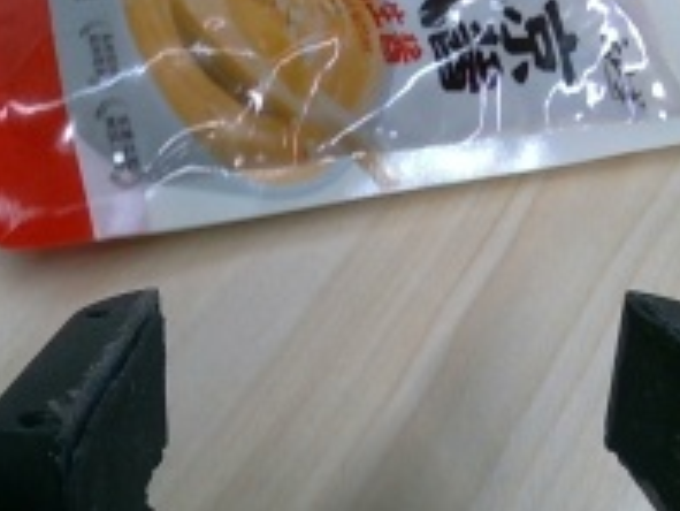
In this picture, how far from the camera is the spot at (384, 426), in centimetres? Format: JSON
Answer:
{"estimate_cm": 13.8}
I want to know how far the spot at (526, 257) is from the camera. (in centimetres) Format: JSON
Answer:
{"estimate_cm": 15.8}
The spot at (88, 343) vs the spot at (281, 126): is the first one farther from the camera? Format: JSON
Answer:
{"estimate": false}
Distance between the spot at (281, 126) and the spot at (384, 426) please
(in centimetres) Format: JSON
Answer:
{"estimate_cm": 6.1}
The spot at (15, 105) or the spot at (25, 433): which one is farther away from the camera? Format: JSON
Answer:
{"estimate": "spot at (15, 105)"}
The spot at (429, 467) is less than 7 cm from camera, true? Format: JSON
Answer:
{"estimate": false}
